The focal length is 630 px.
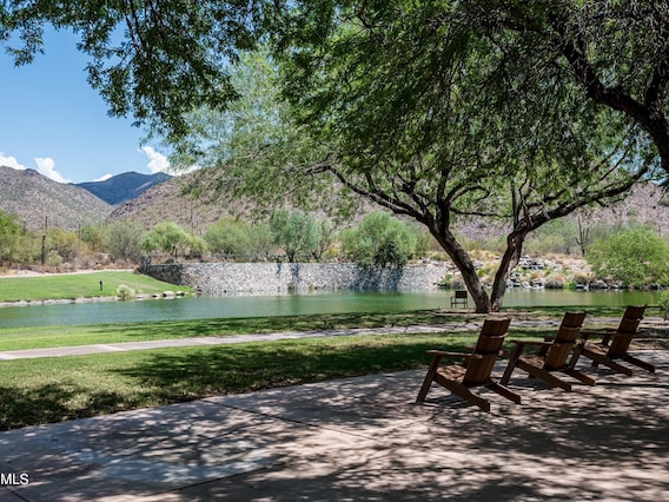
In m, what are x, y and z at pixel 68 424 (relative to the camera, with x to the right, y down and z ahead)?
(-2.70, 1.76, 6.38)

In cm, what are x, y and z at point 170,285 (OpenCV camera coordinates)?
(-1855, 392, 7120)

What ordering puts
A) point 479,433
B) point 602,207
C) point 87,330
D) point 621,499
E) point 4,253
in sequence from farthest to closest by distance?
1. point 4,253
2. point 602,207
3. point 87,330
4. point 479,433
5. point 621,499

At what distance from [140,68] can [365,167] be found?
438 centimetres

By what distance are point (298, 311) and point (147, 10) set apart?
26.6 meters

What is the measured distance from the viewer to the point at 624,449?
5.42 meters

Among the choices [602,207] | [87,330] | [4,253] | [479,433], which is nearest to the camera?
[479,433]

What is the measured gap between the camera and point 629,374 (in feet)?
30.0

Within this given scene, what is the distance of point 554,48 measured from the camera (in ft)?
32.5

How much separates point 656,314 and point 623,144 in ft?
20.7

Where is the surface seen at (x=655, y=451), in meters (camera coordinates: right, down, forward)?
(2.68, 1.68, 5.35)

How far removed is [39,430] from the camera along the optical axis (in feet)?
20.2

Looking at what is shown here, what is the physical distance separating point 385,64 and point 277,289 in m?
65.2

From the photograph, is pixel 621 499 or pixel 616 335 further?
pixel 616 335

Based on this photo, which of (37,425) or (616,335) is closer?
(37,425)

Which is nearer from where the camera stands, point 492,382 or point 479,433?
point 479,433

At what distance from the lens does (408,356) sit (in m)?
11.2

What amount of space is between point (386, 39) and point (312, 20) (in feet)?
3.99

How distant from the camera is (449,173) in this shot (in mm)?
19216

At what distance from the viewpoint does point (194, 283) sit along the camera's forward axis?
241 feet

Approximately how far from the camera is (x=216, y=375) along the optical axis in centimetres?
930

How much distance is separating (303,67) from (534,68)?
371cm

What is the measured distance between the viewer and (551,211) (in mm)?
22726
